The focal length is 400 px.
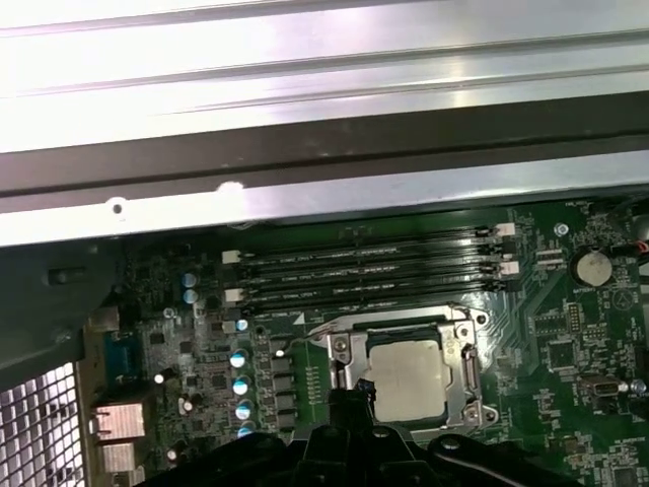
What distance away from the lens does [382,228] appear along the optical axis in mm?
230

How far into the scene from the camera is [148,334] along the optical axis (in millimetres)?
230

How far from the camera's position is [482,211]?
0.231 m

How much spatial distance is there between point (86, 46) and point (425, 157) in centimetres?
26.0

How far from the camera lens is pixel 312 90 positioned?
0.252 meters

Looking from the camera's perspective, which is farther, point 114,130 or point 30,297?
point 114,130

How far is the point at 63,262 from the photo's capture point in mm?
147

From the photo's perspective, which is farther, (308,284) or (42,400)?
(308,284)

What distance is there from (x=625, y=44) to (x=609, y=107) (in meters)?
0.239

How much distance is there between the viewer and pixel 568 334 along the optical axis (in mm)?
232

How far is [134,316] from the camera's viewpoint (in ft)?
0.729

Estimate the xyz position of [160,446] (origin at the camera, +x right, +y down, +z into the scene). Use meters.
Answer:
(-0.093, 0.113, 0.228)

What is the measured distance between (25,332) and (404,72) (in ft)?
0.784

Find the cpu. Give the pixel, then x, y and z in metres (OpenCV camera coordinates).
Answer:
[409, 377], at (0.048, 0.071, 0.222)

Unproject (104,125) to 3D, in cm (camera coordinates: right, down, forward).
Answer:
(-13.6, -7.7, 24.8)

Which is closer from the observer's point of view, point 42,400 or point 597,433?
point 42,400

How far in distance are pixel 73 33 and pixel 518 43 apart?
0.280 metres

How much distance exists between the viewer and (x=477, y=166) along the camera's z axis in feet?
0.266
